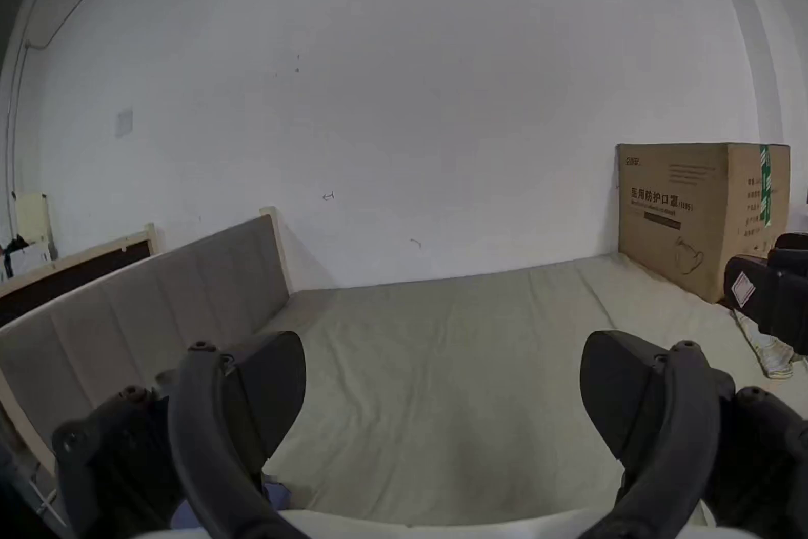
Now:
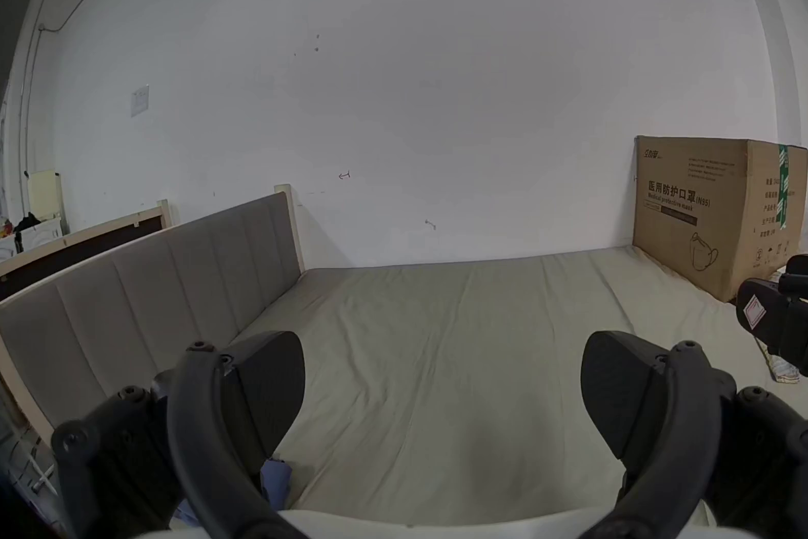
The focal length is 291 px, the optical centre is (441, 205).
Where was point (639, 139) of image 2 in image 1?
[619, 147]
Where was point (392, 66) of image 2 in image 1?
[372, 86]
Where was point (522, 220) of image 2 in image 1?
[507, 233]
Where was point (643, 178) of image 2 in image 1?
[625, 185]
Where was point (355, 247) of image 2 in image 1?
[342, 267]
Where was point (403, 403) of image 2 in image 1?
[395, 421]
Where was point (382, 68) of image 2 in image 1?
[362, 88]
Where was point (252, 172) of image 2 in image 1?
[237, 195]
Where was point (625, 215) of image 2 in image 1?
[609, 223]
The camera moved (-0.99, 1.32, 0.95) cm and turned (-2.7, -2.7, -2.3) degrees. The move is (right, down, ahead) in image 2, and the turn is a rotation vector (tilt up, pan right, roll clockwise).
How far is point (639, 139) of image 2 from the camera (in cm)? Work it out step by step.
In image 1: (619, 147)
Lens distortion: too large to triangulate
Estimated depth ≈ 107.4 cm
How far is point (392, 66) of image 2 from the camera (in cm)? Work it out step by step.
In image 1: (372, 86)
Lens distortion: too large to triangulate
Estimated depth ≈ 104.3 cm
